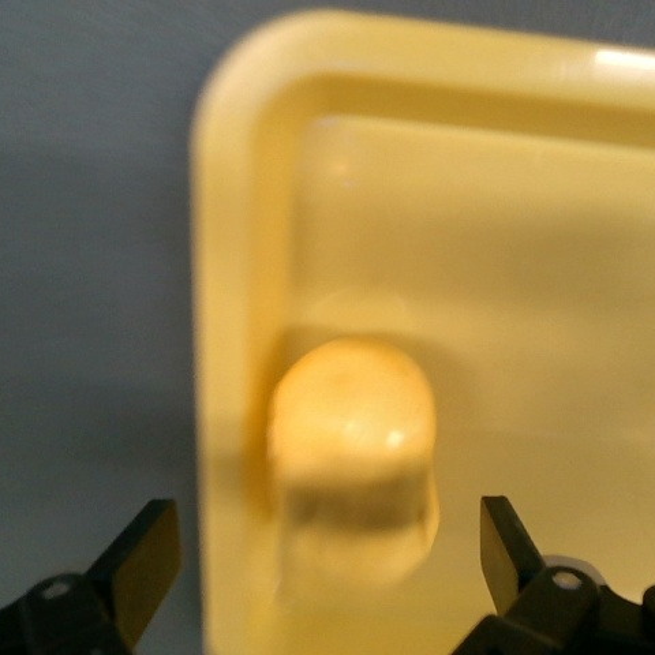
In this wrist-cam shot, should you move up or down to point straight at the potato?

Up.

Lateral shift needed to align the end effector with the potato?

Right 0.2 inches.

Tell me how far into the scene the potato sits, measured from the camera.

6.4 inches.

